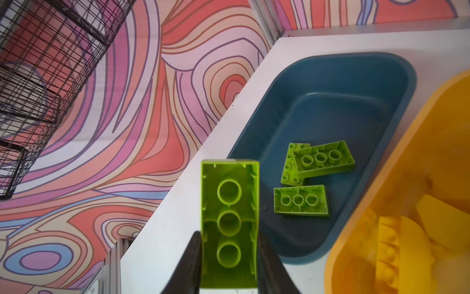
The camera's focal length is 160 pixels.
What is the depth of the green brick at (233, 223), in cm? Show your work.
Actual size ≈ 3.1 cm
Endpoints: (201, 223), (258, 224)
Size in pixels = √((258 - 201)² + (224 - 223)²) = 57 px
Depth = focal length · actual size / size in pixels = 160 · 3.1 / 57 = 8.7 cm
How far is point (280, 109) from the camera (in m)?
0.292
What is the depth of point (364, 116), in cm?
22.2
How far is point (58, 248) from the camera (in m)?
0.423
